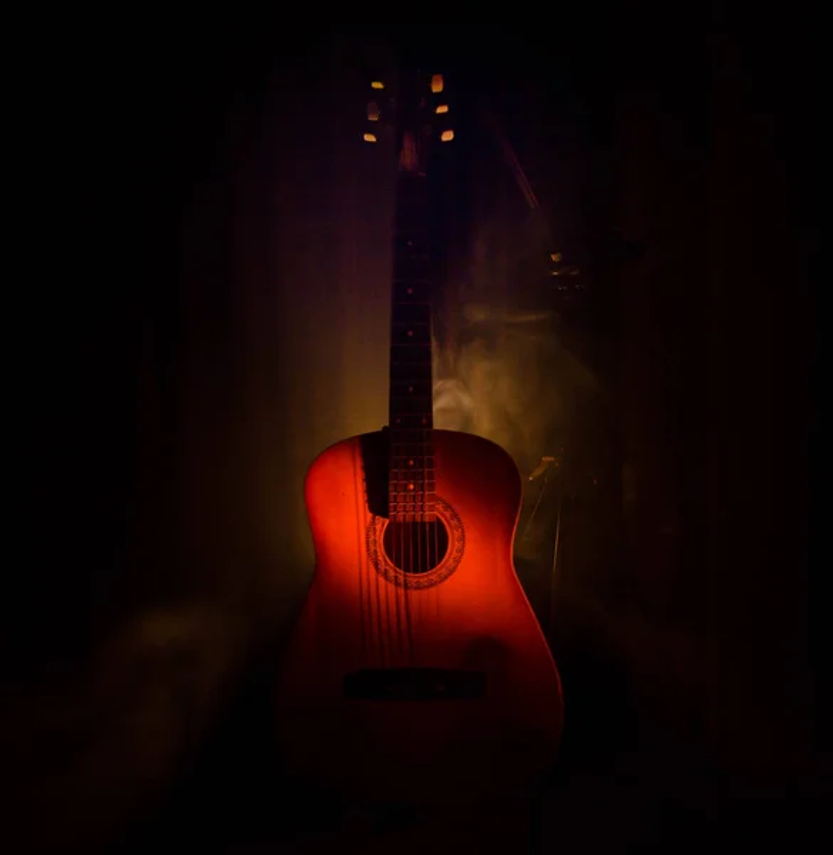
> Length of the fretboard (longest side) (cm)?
About 48.3 cm.
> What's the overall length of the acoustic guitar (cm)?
I make the acoustic guitar about 95.7 cm.
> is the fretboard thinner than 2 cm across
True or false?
False.
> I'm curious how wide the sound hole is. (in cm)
Something like 9.1 cm.
